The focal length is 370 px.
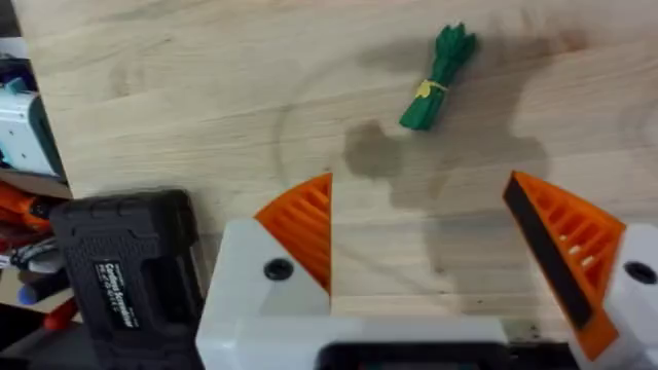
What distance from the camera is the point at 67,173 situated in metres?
0.527

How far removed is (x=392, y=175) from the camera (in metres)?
0.398

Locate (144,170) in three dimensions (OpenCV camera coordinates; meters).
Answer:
(-0.235, -0.024, 0.485)

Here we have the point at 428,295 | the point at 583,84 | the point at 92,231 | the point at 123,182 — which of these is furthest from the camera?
the point at 123,182

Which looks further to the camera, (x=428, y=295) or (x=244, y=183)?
(x=244, y=183)

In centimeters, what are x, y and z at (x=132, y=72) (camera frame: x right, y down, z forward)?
(-24.3, -14.6, 47.0)

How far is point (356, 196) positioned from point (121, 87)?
330mm

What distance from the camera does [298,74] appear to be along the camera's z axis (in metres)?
0.415

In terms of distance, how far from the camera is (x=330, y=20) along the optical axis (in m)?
0.400

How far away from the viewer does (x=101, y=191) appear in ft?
1.663

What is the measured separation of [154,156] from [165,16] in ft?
0.556

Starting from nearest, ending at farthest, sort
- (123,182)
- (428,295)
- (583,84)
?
1. (583,84)
2. (428,295)
3. (123,182)

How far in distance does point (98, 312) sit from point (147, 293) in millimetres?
82

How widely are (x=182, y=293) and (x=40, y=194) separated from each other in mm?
376

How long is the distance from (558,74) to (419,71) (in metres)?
0.125

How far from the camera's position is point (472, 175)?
14.78 inches

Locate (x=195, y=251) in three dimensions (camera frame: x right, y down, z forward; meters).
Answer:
(-0.167, 0.080, 0.481)

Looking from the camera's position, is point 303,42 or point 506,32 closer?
point 506,32

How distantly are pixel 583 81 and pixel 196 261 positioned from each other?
466mm

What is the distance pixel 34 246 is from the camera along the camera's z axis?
1.911 ft

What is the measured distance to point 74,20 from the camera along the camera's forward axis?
485mm

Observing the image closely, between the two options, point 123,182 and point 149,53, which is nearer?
point 149,53

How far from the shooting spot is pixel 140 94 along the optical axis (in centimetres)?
47.1
